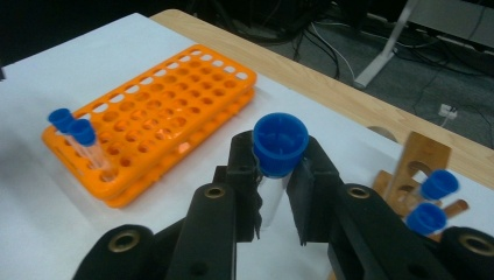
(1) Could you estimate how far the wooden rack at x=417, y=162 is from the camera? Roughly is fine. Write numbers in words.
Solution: Twenty-two centimetres.
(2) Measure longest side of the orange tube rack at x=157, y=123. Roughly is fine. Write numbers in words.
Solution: Twenty-four centimetres.
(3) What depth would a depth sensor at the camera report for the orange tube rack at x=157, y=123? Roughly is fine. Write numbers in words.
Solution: Twenty-nine centimetres.
